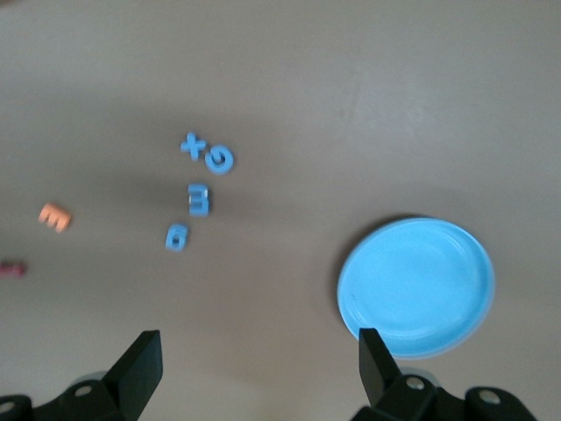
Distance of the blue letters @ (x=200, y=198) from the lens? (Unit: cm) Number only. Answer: 42.1
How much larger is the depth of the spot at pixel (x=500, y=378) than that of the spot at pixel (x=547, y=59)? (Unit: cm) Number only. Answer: 11.6
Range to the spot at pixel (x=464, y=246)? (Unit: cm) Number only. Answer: 43.0
